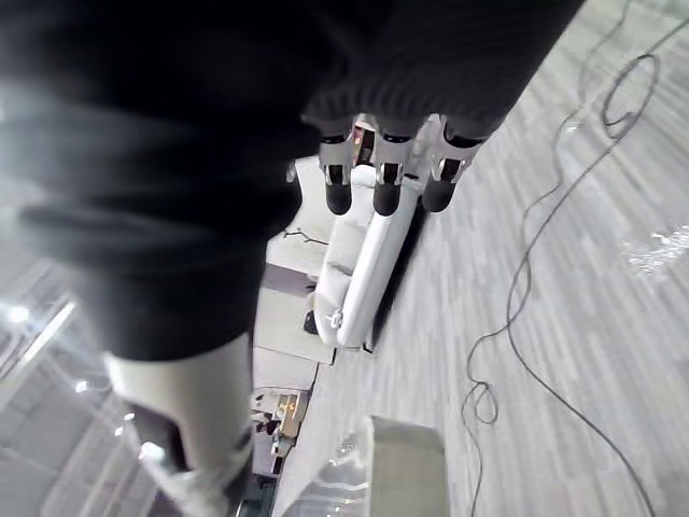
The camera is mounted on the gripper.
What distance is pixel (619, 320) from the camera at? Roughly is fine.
806 millimetres.
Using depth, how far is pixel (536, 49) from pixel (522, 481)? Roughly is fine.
1160 millimetres.
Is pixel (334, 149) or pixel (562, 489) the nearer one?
Pixel (334, 149).
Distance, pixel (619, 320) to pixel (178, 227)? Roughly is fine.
1056 millimetres.
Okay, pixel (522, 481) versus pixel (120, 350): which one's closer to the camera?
Pixel (120, 350).
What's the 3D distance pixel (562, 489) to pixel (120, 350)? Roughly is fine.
1076 millimetres.
